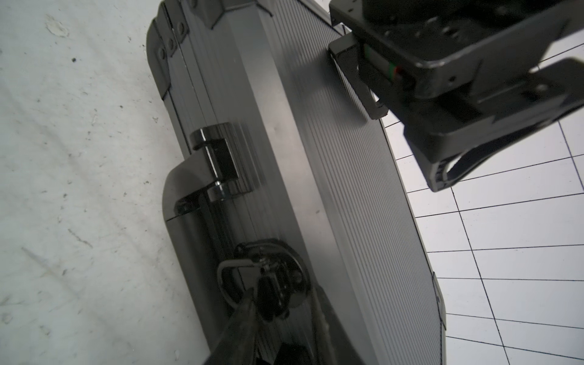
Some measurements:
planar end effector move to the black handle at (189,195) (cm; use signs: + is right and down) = [-5, -4]
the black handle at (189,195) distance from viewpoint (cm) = 10
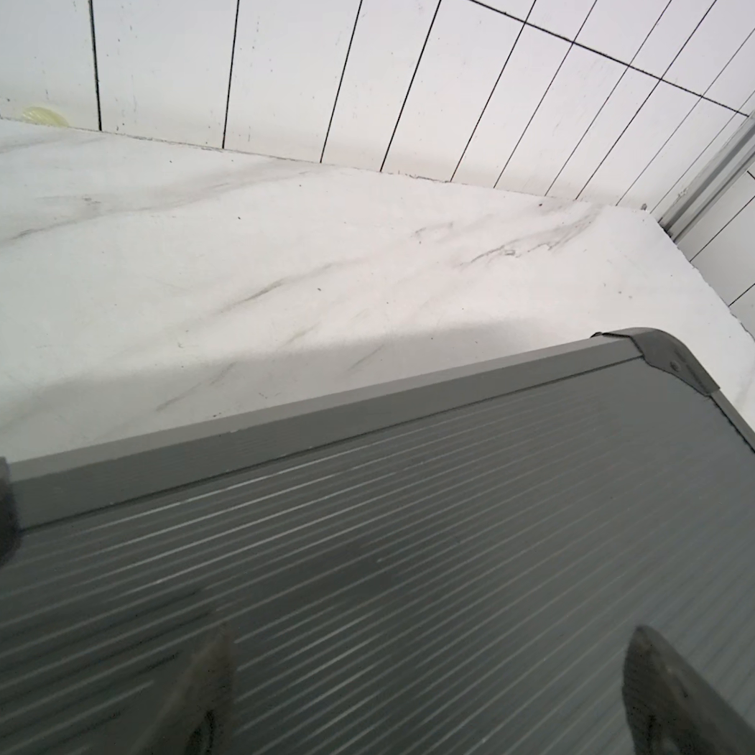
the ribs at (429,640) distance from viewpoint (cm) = 11
